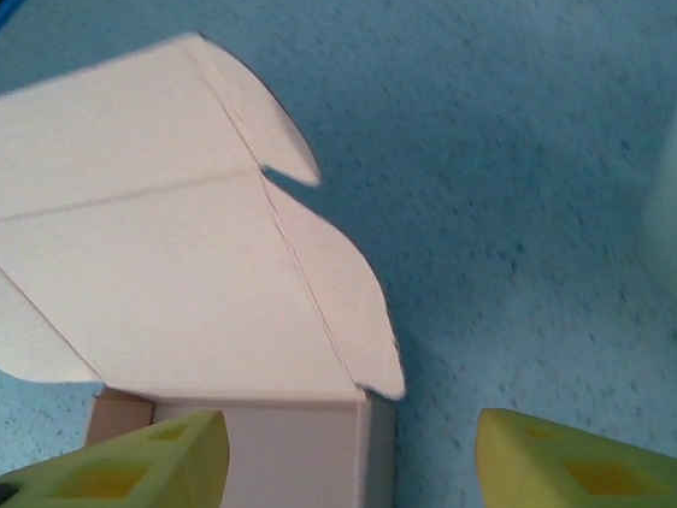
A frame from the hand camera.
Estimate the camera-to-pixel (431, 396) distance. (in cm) 21.8
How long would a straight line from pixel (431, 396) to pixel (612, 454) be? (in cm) 15.3
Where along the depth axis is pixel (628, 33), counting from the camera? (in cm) 24.1
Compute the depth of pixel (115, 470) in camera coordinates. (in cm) 7.2
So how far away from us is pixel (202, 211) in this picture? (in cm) 15.2
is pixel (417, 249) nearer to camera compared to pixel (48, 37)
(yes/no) yes
